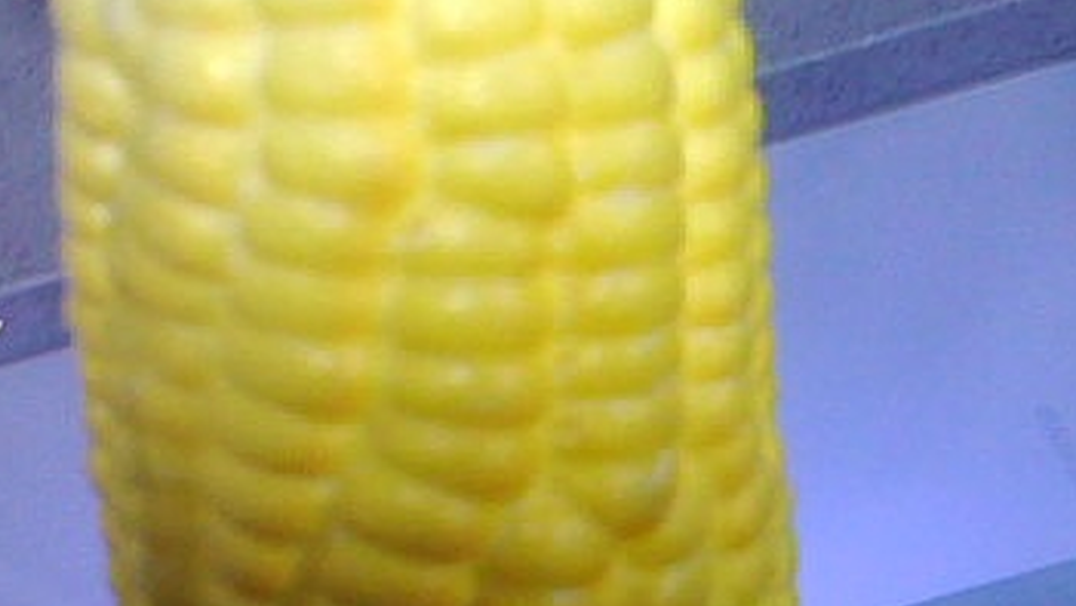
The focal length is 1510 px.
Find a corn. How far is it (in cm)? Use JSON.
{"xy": [413, 170], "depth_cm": 8.1}
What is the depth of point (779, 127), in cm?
59.6
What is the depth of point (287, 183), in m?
0.08
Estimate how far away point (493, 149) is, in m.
0.08
